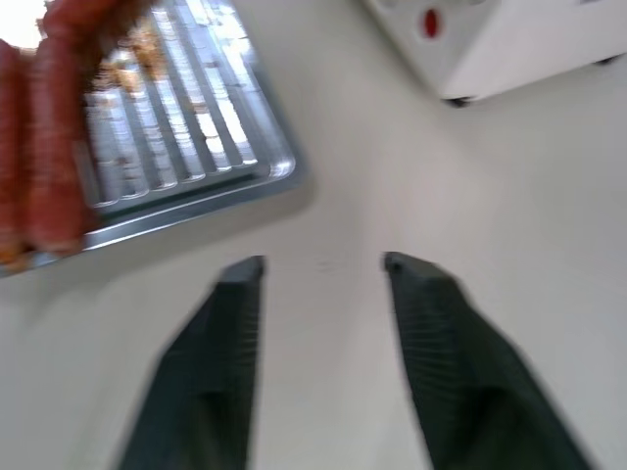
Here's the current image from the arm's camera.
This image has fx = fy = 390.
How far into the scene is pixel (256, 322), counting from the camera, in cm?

Somewhere near 8 centimetres.

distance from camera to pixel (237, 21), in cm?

Depth: 22 centimetres.

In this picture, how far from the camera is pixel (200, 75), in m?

Maybe 0.20 metres.

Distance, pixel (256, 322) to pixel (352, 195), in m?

About 0.11 metres apart.

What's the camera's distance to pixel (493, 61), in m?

Maybe 0.18 metres.

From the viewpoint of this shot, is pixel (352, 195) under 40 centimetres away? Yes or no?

Yes.

